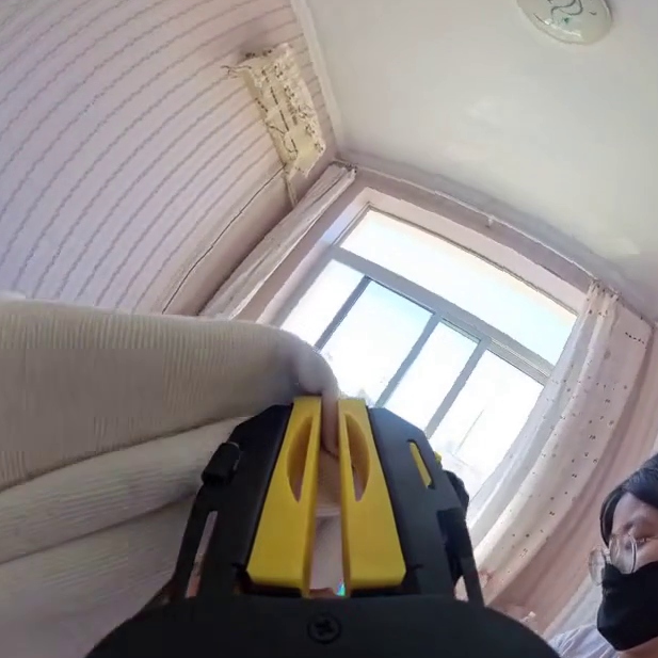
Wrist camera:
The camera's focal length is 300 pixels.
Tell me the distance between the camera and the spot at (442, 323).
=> 2.18 m
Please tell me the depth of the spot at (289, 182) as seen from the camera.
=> 2.35 m
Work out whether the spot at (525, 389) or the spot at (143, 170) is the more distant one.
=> The spot at (525, 389)
